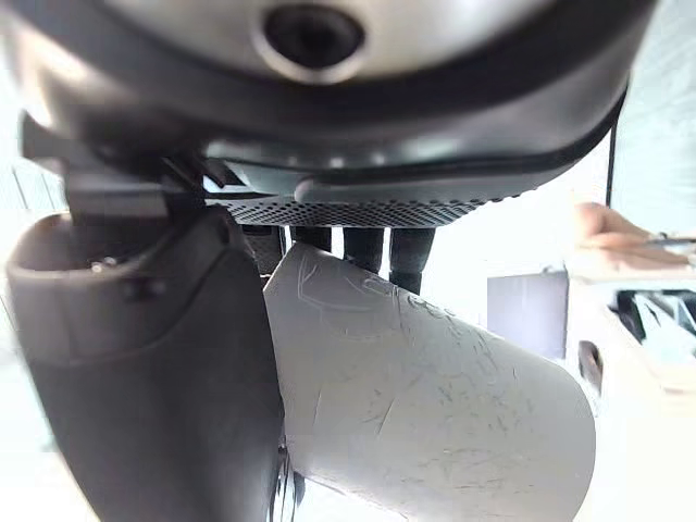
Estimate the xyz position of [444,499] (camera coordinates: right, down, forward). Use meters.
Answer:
(0.025, 0.058, 0.084)

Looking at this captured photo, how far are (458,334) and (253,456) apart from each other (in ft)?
0.217

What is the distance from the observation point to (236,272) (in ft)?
0.211

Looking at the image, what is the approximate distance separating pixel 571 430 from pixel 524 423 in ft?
0.045

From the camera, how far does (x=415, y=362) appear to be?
9.5 cm

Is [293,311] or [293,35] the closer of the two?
[293,35]

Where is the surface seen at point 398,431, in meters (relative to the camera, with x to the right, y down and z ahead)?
(0.014, 0.042, 0.087)

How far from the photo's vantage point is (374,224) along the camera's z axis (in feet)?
0.282

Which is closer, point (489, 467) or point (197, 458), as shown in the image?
point (197, 458)

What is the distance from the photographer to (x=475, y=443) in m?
0.090

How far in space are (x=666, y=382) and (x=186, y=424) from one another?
0.617 metres

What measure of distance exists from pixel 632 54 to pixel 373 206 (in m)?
0.046

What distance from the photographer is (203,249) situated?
56 mm

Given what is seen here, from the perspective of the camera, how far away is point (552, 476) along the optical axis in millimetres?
89

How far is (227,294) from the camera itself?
6.2cm

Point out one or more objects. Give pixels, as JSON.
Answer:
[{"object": "cup", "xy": [434, 402]}]

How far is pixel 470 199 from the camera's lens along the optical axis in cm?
6.5

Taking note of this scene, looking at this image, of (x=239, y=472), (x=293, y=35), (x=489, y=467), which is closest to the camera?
(x=293, y=35)
